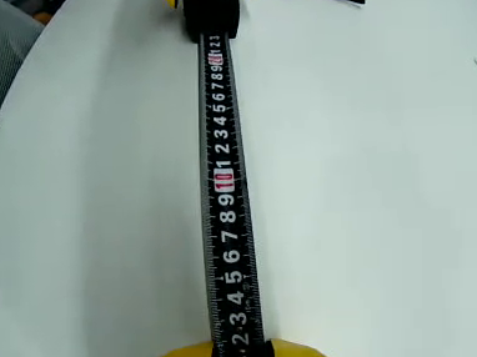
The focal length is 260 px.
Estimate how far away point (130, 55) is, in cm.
18.4
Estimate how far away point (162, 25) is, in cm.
19.4
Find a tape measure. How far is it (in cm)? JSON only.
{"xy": [232, 283], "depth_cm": 11.9}
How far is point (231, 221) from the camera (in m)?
0.13
